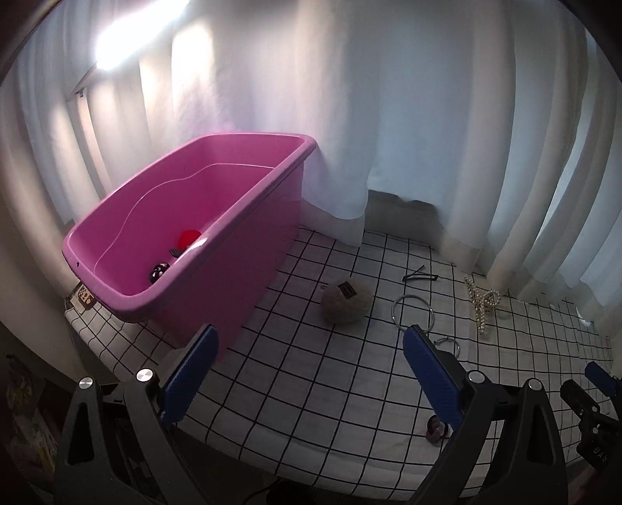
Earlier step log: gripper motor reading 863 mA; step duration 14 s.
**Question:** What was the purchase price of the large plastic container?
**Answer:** The photo cannot show its price.

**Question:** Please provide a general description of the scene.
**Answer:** A pink plastic tub with a few small items inside stands on a surface covered with a white cloth bearing a black grid pattern. A fuzzy beige object, ring-shaped items and a beaded accessory lie to its right, with pale curtains behind them. Dark gripper parts with blue pads are visible in the foreground.

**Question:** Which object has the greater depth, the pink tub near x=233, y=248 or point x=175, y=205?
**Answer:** Point x=175, y=205

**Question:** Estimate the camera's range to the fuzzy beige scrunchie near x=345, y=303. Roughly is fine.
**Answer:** Approximately 12 inches

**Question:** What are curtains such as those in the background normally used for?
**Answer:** Curtains are normally used to block or soften light and to provide privacy.

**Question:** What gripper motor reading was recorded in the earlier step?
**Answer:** The reading was 863 mA.

